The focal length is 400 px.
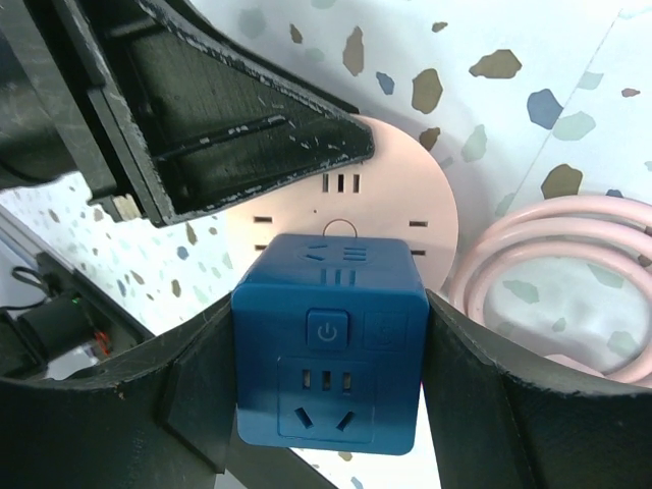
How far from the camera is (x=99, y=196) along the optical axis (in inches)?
5.45

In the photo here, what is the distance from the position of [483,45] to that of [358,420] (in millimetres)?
151

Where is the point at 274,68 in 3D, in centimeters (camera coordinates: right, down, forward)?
(-2.5, -7.6, 16.7)

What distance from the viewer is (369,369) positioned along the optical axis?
0.119m

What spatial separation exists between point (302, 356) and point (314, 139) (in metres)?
0.078

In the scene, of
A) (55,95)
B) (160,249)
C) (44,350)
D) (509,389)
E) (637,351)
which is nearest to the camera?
(509,389)

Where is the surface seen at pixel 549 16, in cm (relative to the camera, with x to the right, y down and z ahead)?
(7.9, -8.6, 14.6)

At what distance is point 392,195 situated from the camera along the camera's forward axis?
0.165 m

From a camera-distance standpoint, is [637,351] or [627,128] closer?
[627,128]

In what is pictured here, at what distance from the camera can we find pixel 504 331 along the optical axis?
204 millimetres

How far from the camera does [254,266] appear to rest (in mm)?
132

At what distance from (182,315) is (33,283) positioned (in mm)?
281

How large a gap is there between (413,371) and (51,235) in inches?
20.27

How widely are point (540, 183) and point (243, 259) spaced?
0.434ft

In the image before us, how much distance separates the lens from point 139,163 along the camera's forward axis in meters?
0.133

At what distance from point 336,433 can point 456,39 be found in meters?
0.159

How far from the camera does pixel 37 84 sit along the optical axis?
12.2cm

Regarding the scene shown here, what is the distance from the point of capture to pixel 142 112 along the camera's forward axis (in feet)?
0.434

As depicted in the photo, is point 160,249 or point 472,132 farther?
point 160,249

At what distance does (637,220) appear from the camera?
15.5cm

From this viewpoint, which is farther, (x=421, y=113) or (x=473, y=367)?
(x=421, y=113)

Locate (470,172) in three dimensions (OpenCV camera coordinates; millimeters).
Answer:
(62, -36, 184)

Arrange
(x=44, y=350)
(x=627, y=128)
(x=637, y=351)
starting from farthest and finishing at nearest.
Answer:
(x=44, y=350), (x=637, y=351), (x=627, y=128)
